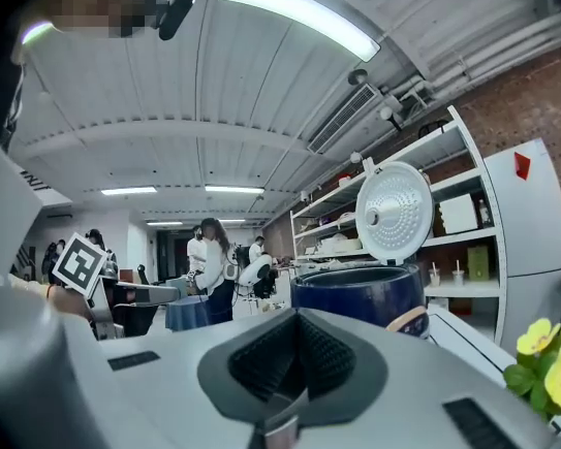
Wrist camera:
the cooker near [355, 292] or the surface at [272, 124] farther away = the surface at [272, 124]
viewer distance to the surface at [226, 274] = 1.43 metres
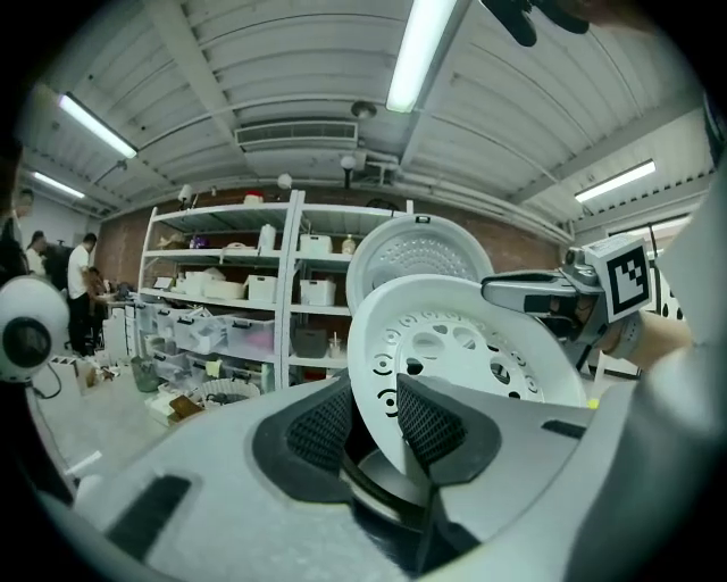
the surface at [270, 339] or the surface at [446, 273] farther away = the surface at [270, 339]
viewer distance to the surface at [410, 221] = 0.31 metres
